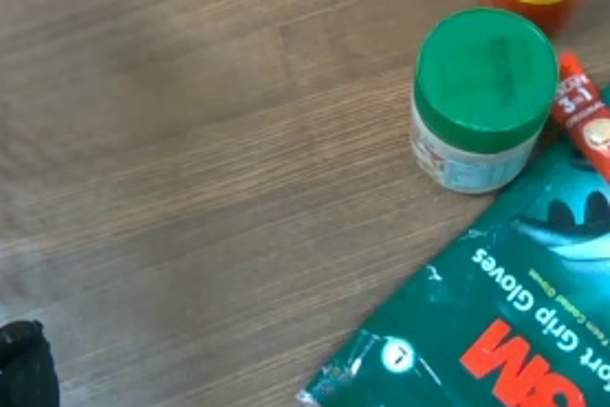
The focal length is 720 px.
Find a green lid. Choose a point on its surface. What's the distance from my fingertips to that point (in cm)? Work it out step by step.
Where the fingertips would meet: at (393, 360), depth ≈ 9.5 cm
Green lid: at (483, 82), depth ≈ 32.4 cm
Forward = object depth − fingertip depth = 32.4 − 9.5 = 22.9 cm
Right of the fingertips ≈ 3.8 cm
Down from the fingertips ≈ -4.5 cm
Distance = √(forward² + right² + down²) = √(22.9² + 3.8² + (-4.5)²) = 23.6 cm
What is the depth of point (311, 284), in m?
0.366
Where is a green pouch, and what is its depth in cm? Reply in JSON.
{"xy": [509, 388], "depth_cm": 32.6}
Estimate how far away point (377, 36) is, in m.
0.433
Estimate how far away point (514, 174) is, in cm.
37.6
